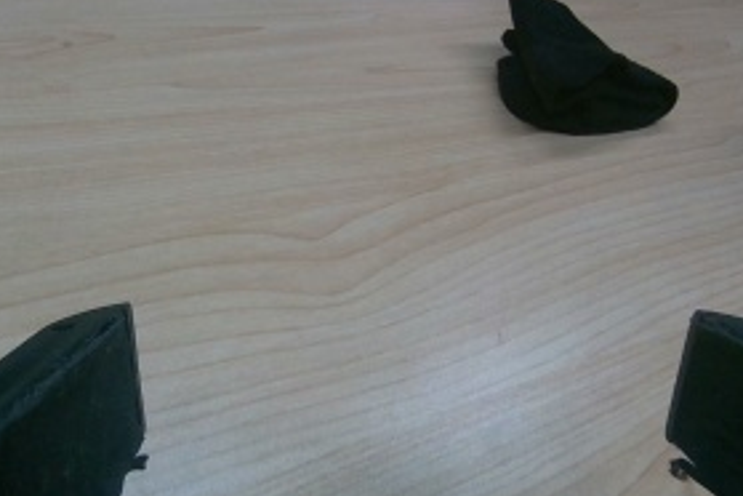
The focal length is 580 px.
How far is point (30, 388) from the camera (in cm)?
6.6
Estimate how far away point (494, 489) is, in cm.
13.7
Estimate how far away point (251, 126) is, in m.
0.232
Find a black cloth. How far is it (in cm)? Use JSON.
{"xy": [576, 92], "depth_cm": 23.7}
